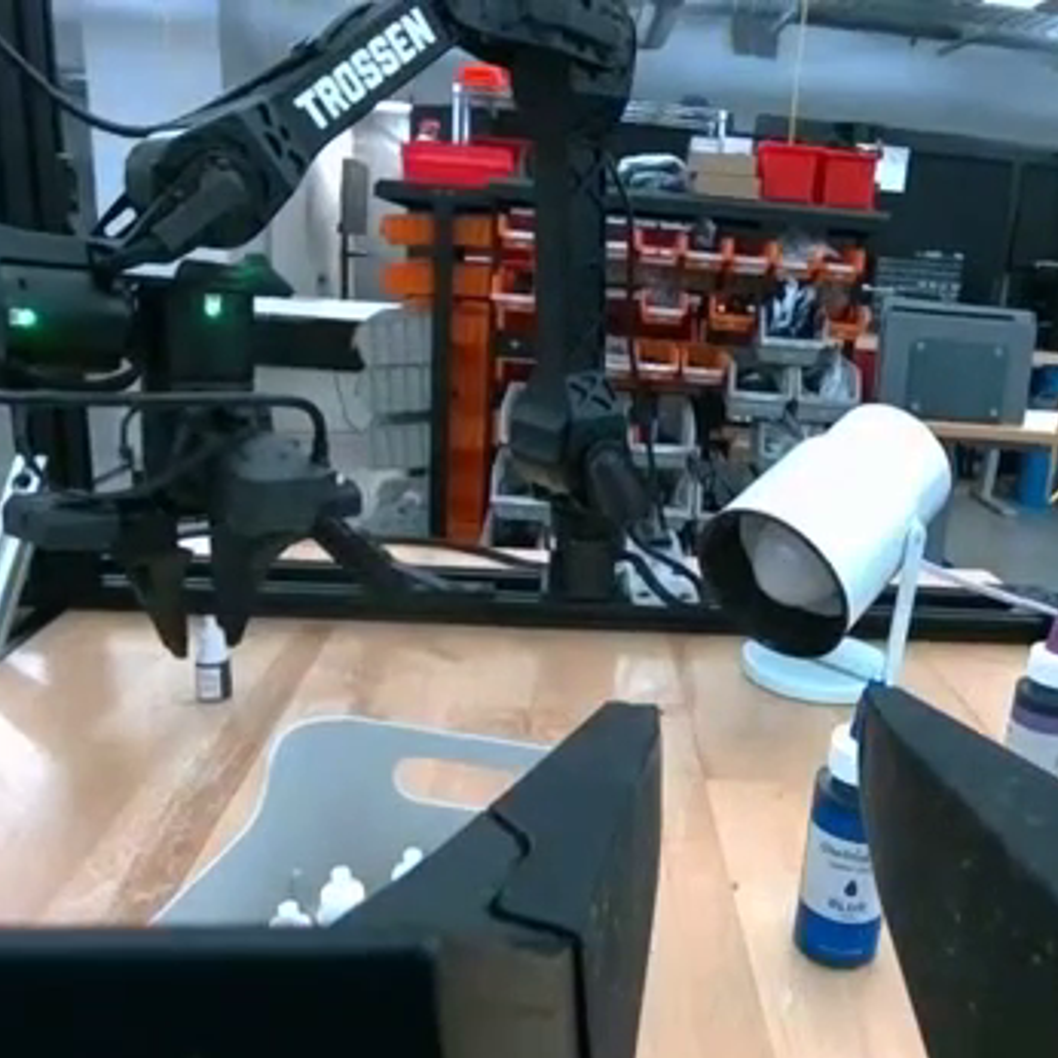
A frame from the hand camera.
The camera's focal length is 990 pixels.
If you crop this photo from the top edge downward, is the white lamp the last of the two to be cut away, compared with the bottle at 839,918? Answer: no
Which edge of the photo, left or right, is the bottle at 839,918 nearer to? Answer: right
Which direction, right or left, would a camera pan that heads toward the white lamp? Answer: right
